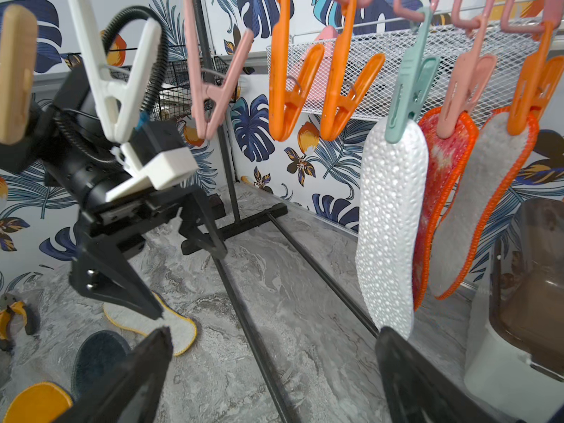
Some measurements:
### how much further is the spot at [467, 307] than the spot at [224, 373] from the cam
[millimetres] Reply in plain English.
It's 69 millimeters farther away.

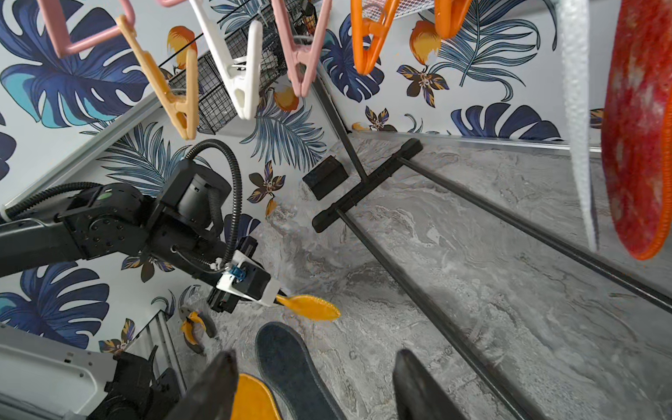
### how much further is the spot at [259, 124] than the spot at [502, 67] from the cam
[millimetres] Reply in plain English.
It's 280 millimeters farther away.

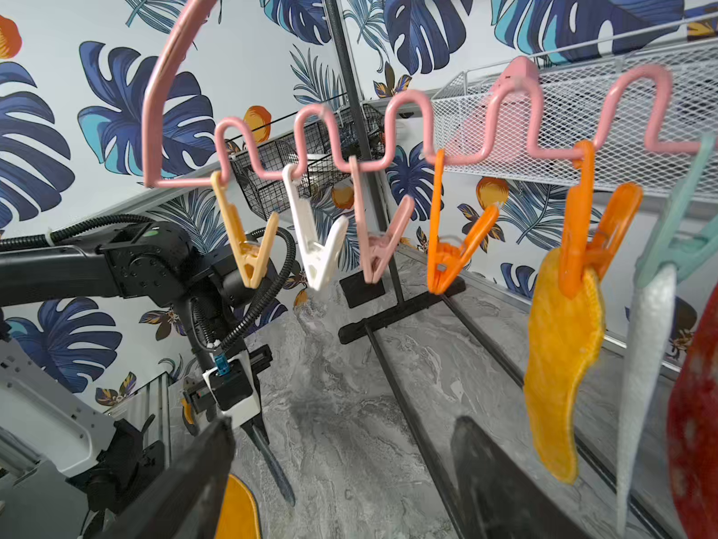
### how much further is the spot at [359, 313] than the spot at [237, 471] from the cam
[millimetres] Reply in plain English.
It's 243 millimeters farther away.

